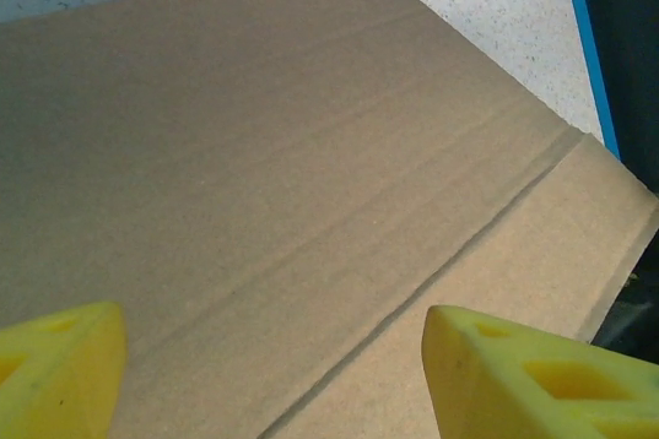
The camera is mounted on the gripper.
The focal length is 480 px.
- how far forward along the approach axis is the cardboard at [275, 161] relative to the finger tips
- 7.8 cm.
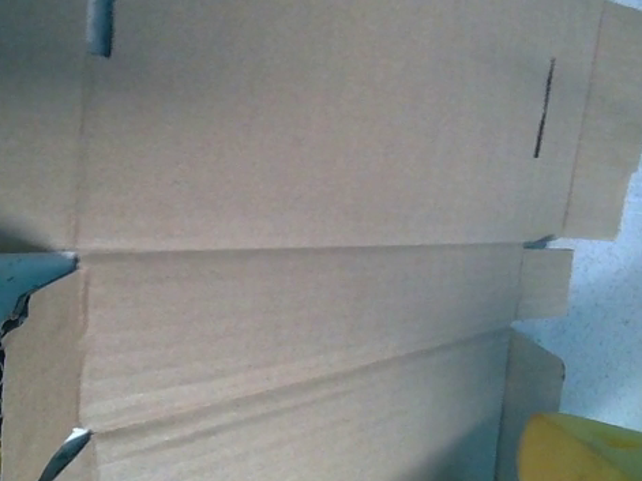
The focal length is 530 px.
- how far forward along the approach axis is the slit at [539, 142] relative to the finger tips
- 25.1 cm.
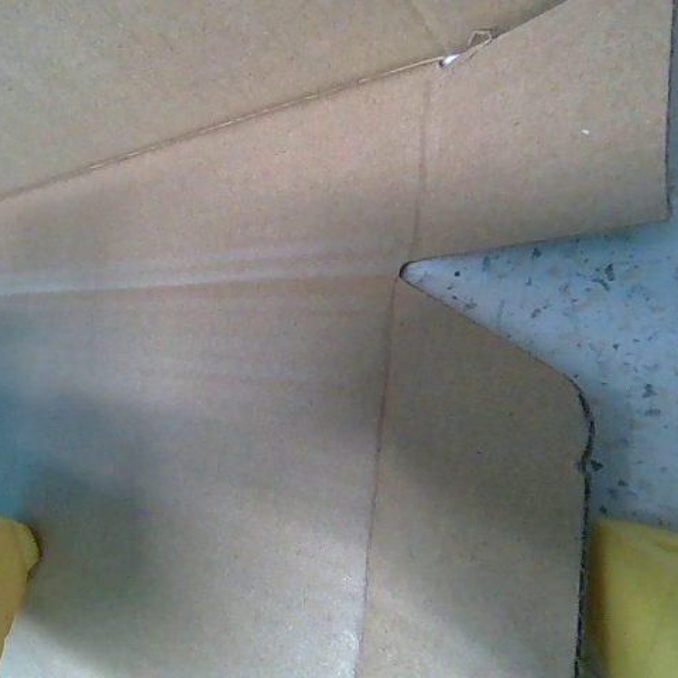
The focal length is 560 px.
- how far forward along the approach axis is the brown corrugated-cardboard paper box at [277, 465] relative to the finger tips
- 4.5 cm.
